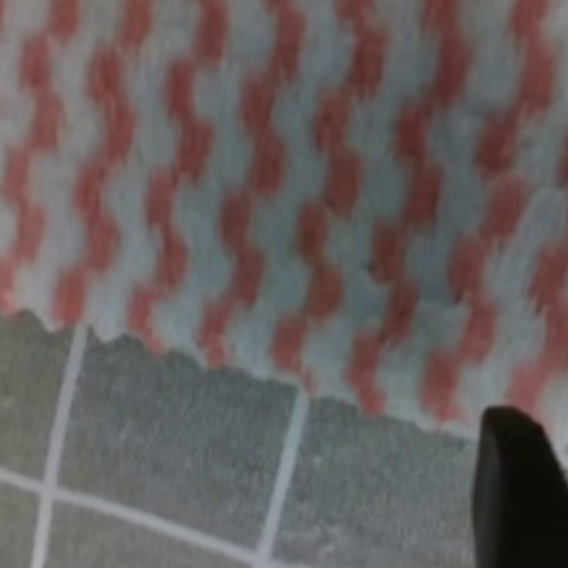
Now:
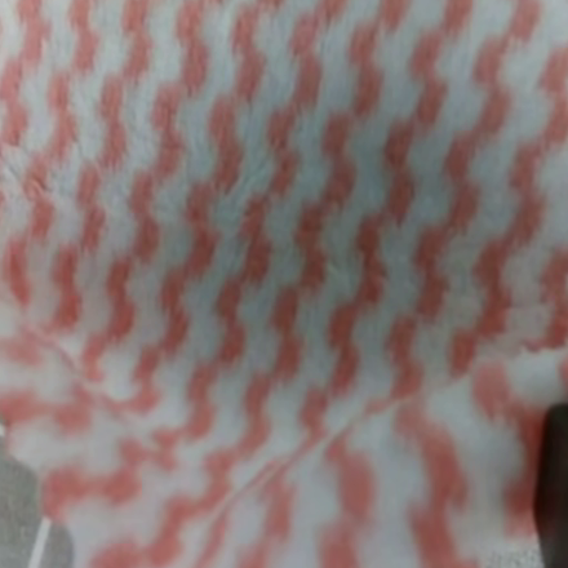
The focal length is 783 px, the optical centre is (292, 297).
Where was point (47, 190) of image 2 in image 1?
out of view
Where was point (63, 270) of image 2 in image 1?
out of view
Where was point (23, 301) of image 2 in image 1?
out of view
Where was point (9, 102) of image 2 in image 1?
out of view
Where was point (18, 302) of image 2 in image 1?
out of view
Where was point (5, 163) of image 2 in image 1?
out of view
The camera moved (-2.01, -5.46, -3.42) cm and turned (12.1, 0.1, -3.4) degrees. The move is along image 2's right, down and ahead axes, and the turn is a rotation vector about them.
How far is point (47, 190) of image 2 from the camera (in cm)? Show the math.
In image 1: out of view, so can't triangulate
Depth ≈ 18.5 cm
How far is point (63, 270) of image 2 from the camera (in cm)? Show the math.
In image 1: out of view, so can't triangulate
Depth ≈ 18.5 cm
